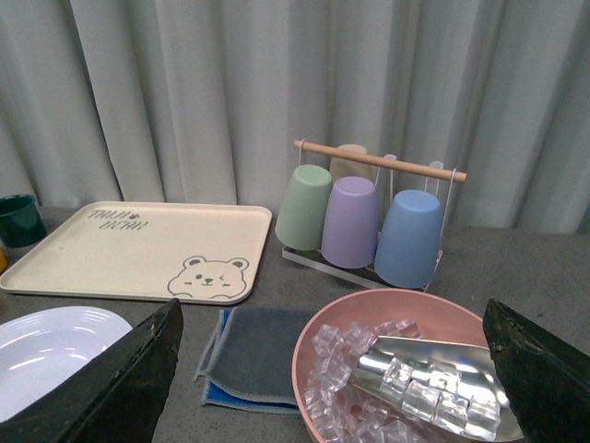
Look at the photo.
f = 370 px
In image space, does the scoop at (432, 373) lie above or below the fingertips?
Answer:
Below.
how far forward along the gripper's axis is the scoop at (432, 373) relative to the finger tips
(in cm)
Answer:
13.0 cm.
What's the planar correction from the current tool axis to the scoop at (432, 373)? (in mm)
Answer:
108 mm to the right / 193 mm down.
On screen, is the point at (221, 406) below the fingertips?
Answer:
Yes.
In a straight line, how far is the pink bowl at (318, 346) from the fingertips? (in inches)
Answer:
10.5 in.
